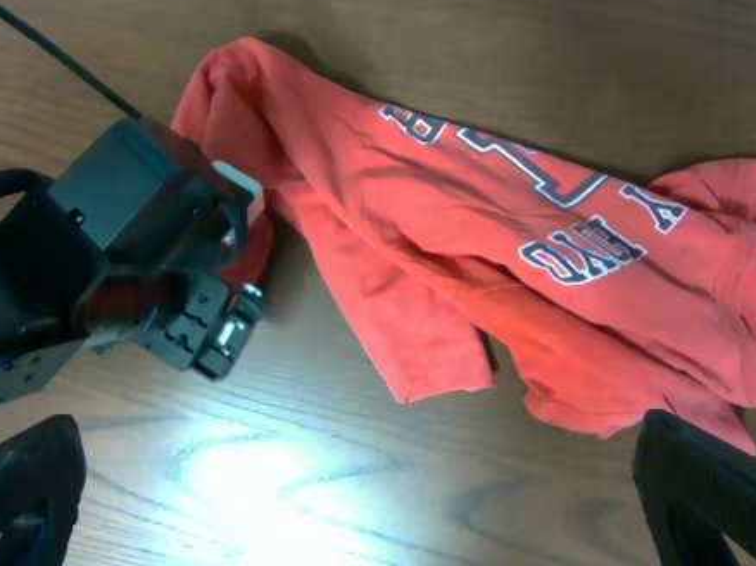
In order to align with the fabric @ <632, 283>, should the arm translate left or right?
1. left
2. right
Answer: 2. right
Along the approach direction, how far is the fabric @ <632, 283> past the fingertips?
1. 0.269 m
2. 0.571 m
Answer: 1. 0.269 m
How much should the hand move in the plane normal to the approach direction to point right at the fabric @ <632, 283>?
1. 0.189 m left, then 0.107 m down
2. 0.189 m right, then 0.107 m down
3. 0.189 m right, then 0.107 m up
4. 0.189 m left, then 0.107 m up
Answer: 2. 0.189 m right, then 0.107 m down
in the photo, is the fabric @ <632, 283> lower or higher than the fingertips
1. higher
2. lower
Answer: 1. higher
